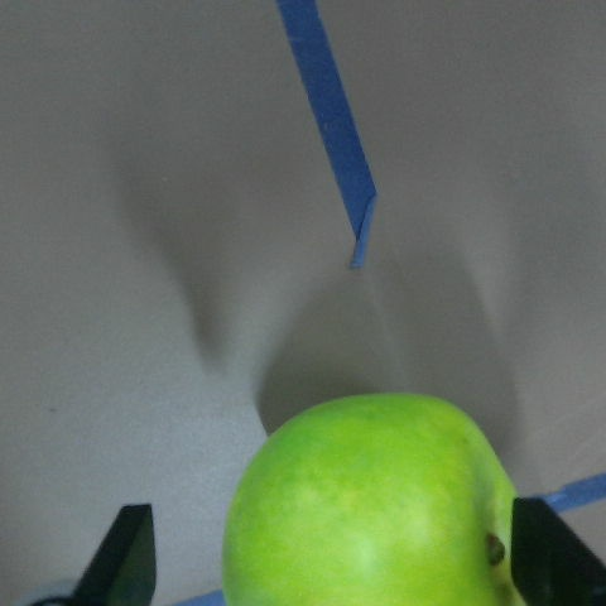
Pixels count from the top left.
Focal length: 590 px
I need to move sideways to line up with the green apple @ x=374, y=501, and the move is 8 millimetres to the right.
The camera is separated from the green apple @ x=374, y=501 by 130 millimetres.
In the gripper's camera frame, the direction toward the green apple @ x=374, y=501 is up.
